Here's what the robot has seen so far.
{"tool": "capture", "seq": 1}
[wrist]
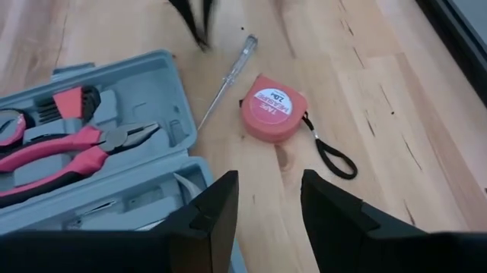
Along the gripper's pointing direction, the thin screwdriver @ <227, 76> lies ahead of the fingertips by 0.190 m.
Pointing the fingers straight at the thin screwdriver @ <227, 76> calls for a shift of 0.031 m left and 0.022 m up.
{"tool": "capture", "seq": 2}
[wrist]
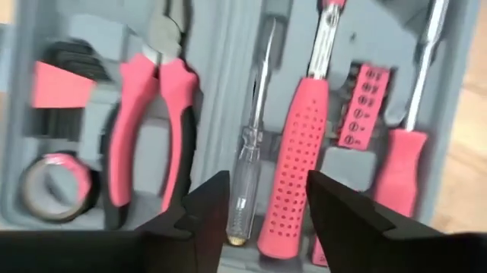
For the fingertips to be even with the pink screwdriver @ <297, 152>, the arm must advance 0.031 m.
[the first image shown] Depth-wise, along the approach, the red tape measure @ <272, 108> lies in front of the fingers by 0.138 m.
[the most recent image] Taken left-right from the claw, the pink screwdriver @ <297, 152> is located 0.019 m right.
